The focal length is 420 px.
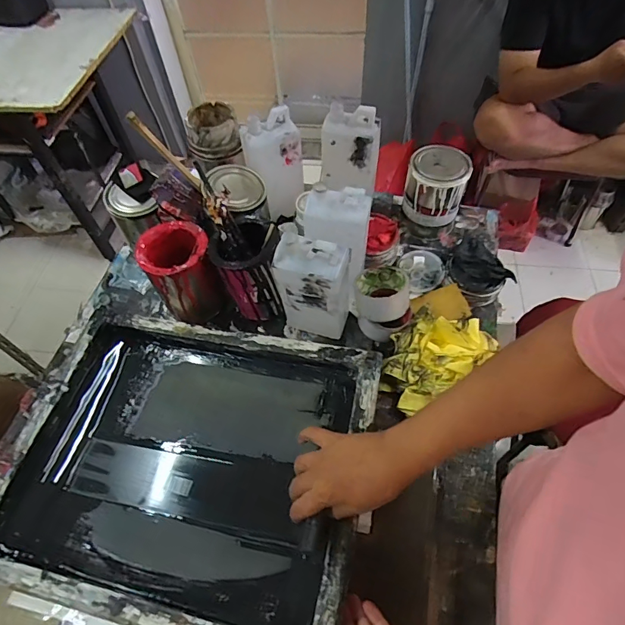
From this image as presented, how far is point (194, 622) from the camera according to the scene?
474mm

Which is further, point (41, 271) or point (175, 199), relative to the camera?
point (41, 271)

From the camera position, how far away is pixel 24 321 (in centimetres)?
176.8

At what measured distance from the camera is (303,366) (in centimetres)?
67.3

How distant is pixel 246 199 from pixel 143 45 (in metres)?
1.836

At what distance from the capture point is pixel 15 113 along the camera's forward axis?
141.2cm

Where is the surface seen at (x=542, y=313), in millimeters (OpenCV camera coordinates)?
(550, 4, 997)

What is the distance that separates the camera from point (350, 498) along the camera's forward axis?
439mm

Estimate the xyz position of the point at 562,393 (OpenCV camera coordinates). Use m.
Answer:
(0.228, 0.073, 0.380)

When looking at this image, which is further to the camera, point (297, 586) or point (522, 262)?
point (522, 262)

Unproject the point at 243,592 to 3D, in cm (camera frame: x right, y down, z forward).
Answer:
(-8.5, 34.4, 51.3)

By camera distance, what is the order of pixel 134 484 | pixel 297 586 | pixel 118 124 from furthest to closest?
pixel 118 124 → pixel 134 484 → pixel 297 586

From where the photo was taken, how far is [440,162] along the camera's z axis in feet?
2.475

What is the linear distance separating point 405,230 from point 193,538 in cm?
65.6

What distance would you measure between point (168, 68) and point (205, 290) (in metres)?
1.908

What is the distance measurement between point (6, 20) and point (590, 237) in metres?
2.697

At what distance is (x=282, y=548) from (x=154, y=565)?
0.550ft

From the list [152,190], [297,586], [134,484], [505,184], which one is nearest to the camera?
[297,586]

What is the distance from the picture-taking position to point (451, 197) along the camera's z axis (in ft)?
2.466

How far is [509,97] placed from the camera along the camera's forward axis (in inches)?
50.71

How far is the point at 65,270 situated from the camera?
189.6cm

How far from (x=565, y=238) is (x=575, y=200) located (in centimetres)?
28.0

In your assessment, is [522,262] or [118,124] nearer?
[522,262]
